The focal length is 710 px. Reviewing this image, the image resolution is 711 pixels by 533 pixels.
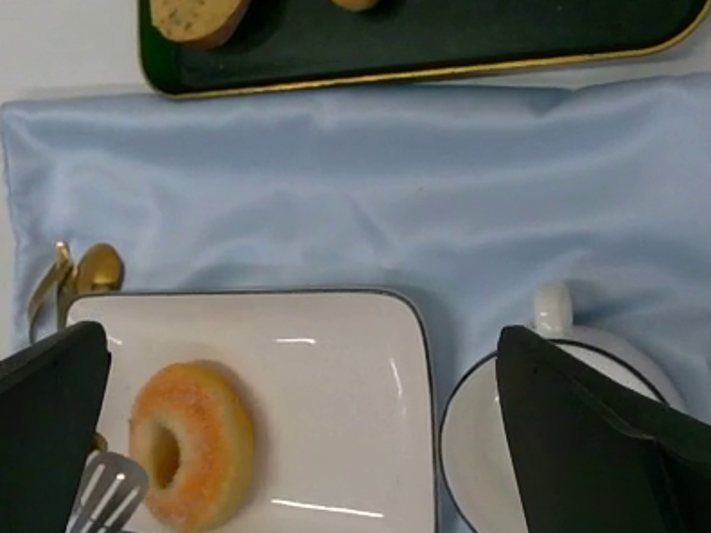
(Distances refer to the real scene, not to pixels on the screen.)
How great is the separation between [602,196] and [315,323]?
0.161 m

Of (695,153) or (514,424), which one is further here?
(695,153)

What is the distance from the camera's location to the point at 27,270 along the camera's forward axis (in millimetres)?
495

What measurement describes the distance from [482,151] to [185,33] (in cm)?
18.6

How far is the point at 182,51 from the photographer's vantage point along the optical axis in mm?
427

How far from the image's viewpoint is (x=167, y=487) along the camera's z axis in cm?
40.8

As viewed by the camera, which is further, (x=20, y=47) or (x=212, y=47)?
(x=20, y=47)

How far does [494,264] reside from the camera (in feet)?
1.164

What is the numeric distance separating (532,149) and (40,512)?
27.6 centimetres

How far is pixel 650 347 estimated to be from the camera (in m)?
0.326

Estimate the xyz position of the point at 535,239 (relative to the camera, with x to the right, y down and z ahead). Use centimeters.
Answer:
(8.7, -1.3, 34.2)

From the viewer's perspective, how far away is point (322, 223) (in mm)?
396

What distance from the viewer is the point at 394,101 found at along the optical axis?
36.3cm

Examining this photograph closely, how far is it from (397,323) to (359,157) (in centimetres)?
9.1

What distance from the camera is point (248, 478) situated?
406 mm

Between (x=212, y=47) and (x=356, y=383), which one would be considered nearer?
(x=356, y=383)

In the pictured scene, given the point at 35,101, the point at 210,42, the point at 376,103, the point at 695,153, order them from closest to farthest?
the point at 695,153 < the point at 376,103 < the point at 210,42 < the point at 35,101

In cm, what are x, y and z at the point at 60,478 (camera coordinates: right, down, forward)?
(-5.2, 3.7, 12.3)

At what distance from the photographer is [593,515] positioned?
9.7cm

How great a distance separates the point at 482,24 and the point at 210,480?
0.936ft

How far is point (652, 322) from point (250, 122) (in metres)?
0.235

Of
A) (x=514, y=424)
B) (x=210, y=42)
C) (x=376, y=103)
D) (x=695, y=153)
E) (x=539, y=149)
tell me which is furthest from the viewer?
(x=210, y=42)

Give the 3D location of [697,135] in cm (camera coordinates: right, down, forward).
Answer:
(14.5, -5.6, 30.2)
